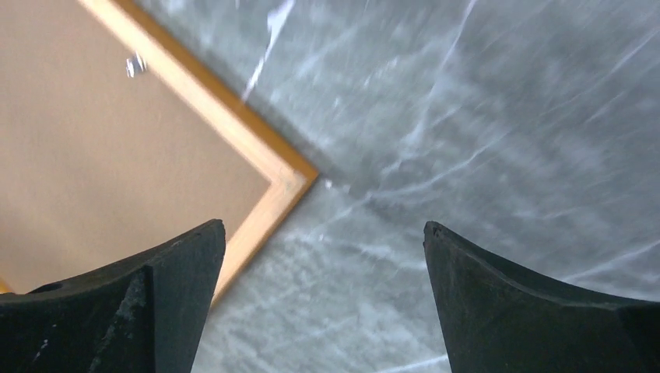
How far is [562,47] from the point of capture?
5.45 inches

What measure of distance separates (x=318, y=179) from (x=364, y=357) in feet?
0.399

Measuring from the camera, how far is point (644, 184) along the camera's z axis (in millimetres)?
142

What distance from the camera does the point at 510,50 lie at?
0.145 metres

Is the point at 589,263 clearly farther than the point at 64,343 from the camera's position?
Yes

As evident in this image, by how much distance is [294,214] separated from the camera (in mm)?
206

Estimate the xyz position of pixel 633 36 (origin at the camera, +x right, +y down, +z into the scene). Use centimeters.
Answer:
(11.5, -5.8, 13.0)

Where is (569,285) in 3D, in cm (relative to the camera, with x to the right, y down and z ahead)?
(5.6, 2.4, 8.0)

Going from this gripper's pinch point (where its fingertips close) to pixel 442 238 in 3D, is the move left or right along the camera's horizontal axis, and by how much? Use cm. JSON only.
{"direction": "right", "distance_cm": 4.4}

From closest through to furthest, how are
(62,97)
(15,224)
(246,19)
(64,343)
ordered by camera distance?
1. (64,343)
2. (246,19)
3. (62,97)
4. (15,224)

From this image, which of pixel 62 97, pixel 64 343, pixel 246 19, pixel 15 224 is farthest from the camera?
pixel 15 224

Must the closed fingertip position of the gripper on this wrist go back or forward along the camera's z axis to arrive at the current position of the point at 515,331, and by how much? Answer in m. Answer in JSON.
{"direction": "back", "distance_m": 0.078}

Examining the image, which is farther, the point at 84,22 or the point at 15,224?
the point at 15,224

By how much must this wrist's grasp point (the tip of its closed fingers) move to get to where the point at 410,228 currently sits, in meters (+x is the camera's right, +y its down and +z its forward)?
(0.046, 0.005, 0.034)

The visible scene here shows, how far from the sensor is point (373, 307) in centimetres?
20.6

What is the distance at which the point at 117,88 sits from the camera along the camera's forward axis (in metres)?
0.215

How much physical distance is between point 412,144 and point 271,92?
83 mm

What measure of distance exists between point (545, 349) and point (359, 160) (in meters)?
0.131

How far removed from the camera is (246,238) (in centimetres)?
20.1

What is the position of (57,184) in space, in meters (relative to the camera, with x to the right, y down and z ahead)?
(-0.218, 0.000, 0.261)

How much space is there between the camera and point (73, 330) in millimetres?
64

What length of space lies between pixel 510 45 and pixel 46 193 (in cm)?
34.1

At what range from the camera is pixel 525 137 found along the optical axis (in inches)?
6.00

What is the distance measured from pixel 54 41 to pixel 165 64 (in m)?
0.105

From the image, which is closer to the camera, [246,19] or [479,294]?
[479,294]

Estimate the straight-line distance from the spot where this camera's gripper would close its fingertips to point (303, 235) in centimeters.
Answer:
6.3

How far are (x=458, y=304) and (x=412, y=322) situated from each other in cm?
10.6
